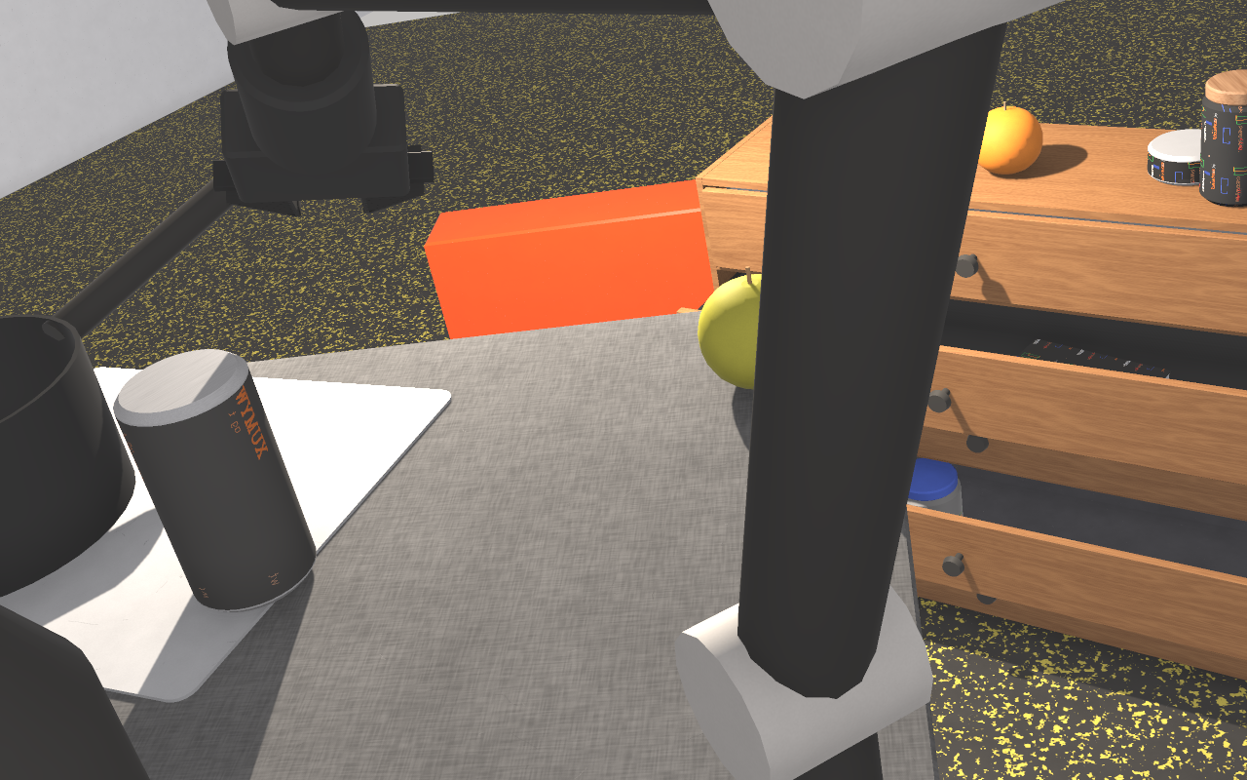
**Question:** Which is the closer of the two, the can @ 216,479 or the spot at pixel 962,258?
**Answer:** The can @ 216,479 is in front.

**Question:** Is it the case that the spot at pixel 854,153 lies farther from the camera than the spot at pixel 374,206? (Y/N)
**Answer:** N

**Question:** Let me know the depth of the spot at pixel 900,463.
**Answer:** Around 32.0 cm.

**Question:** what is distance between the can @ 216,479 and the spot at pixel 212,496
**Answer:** Around 1.0 cm, point to point.

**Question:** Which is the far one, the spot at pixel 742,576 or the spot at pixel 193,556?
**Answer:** The spot at pixel 193,556 is further away.

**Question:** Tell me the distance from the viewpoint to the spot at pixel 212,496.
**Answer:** 66.5 cm, roughly.

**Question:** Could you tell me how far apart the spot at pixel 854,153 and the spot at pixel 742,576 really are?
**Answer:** The distance is about 15.5 cm.

